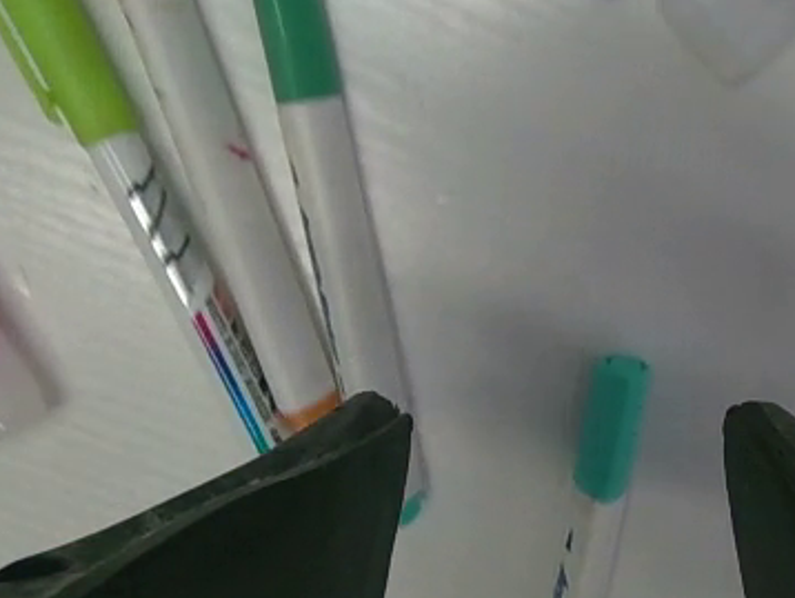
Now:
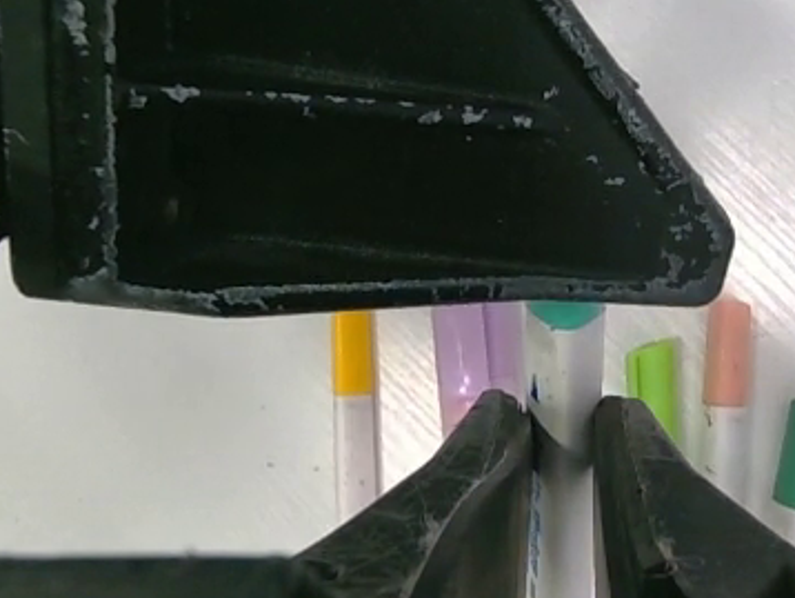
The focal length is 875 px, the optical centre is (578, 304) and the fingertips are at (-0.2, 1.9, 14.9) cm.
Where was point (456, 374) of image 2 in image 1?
out of view
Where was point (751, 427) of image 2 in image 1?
[204, 10]
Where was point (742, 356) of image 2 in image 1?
out of view
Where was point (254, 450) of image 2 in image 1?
out of view
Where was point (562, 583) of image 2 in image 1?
out of view
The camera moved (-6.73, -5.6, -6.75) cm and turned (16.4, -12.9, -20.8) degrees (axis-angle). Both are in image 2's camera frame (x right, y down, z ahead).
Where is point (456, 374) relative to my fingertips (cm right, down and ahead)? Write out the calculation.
In image 1: out of view, so can't triangulate
Depth ≈ 26.0 cm
Right of the camera = (x - centre x) × depth / focal length = (456 - 578) × 26.0 / 875 = -3.6 cm
Down from the camera = (y - centre y) × depth / focal length = (374 - 304) × 26.0 / 875 = 2.1 cm
Offset = (right, down, depth) - fingertips = (-3.6, 2.1, 26.0) - (-0.2, 1.9, 14.9) = (-3.4, 0.2, 11.1) cm
Between the fingers? no
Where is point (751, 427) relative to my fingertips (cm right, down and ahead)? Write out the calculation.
In image 1: (204, 10)
Lens distortion: small
Without the rotation = (204, 10) rotated by (-16.4, 12.9, 20.8) degrees = (502, 209)
Disparity in x = 502 - 751 = -249 px
Pixels from centre = 502 - 578 = -76 px
Depth = (focal length × move right - pixels from centre × move ahead) / disparity = (875 × (-6.73) - (-76) × (-6.75)) / (-249) = (-5888.75 - 513) / (-249) = -6401.75 / (-249) = 25.7 cm
Right of the camera = (x - centre x) × depth / focal length = (751 - 578) × 25.7 / 875 = 5.1 cm
Down from the camera = (y - centre y) × depth / focal length = (427 - 304) × 25.7 / 875 = 3.6 cm
Offset = (right, down, depth) - fingertips = (5.1, 3.6, 25.7) - (-0.2, 1.9, 14.9) = (5.3, 1.7, 10.8) cm
Between the fingers? no
